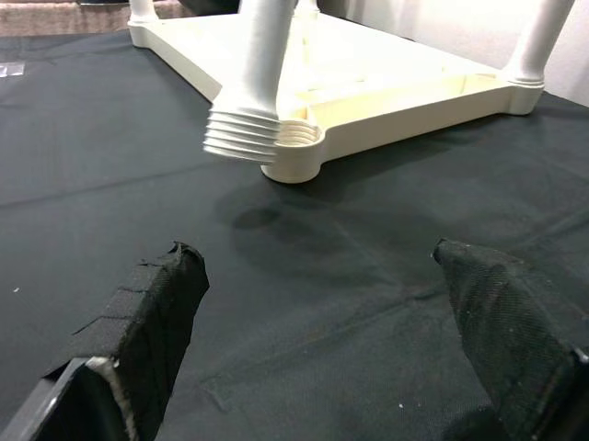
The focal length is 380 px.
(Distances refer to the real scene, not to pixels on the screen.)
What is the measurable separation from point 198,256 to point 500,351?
0.243 ft

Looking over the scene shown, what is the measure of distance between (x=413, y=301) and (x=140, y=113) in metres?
0.35

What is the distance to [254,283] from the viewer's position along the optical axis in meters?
0.22

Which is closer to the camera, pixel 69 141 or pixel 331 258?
pixel 331 258

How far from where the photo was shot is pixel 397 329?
199 mm

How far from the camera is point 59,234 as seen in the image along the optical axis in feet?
0.83

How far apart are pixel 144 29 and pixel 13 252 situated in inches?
20.26

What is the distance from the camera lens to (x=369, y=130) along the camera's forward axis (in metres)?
0.35

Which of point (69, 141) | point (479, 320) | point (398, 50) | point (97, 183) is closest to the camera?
point (479, 320)

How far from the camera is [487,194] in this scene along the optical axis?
0.991 feet

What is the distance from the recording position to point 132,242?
0.25 metres

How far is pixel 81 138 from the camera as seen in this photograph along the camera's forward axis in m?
0.36

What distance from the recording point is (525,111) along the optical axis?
443 millimetres

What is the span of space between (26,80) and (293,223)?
1.503ft

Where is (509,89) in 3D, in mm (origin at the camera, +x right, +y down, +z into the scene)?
(238, -149, 417)

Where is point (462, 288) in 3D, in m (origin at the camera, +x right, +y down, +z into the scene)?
(0.041, 0.017, 0.093)

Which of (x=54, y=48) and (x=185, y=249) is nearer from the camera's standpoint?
(x=185, y=249)

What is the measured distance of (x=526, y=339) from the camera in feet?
0.23

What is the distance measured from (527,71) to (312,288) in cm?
40.0

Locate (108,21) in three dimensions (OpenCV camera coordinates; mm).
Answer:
(-506, -535, 989)

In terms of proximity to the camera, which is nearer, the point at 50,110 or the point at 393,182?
the point at 393,182

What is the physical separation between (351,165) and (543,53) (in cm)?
28.8

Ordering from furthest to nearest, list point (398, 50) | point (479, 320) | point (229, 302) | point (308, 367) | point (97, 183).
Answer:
point (398, 50)
point (97, 183)
point (229, 302)
point (308, 367)
point (479, 320)
